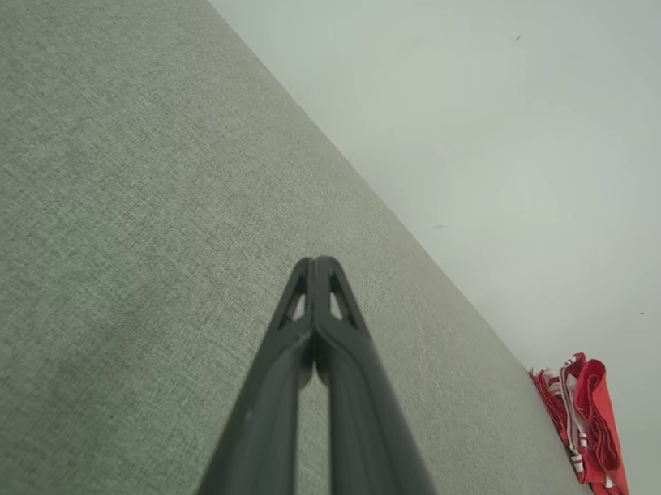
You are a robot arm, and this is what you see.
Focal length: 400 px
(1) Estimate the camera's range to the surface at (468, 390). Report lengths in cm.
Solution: 33.1
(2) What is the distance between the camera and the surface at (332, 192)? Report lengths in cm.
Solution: 32.2
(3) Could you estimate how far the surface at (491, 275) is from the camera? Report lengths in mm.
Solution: 705
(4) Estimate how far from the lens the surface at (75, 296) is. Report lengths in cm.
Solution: 13.3
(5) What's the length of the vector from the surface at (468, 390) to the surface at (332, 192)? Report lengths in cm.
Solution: 19.6
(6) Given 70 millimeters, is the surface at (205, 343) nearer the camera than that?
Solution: no
